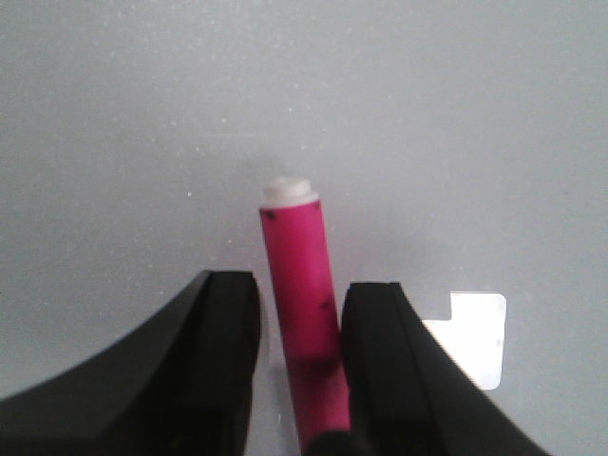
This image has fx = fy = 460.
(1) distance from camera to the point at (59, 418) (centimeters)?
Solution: I'd say 5.9 centimeters.
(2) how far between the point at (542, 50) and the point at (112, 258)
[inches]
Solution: About 5.0 inches.
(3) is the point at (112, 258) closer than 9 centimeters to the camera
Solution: no
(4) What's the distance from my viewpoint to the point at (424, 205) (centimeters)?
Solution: Roughly 12.9 centimeters.
